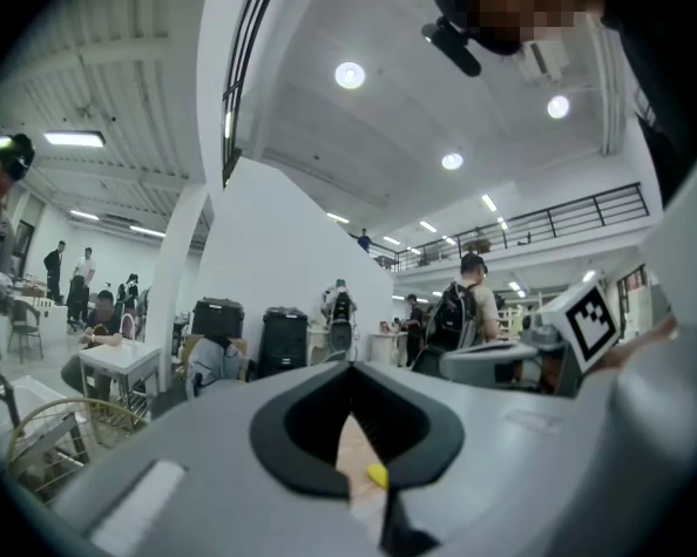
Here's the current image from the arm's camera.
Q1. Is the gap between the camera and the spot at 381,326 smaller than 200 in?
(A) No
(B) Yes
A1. (B)

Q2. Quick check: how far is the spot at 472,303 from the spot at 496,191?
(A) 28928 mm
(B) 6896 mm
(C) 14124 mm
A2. (B)

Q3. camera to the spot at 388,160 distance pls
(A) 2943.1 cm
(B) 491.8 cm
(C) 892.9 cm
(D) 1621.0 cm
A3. (B)

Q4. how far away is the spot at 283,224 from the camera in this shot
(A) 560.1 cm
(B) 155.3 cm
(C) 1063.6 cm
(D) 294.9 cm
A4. (D)

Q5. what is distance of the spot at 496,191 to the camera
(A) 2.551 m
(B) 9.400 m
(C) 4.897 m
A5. (C)

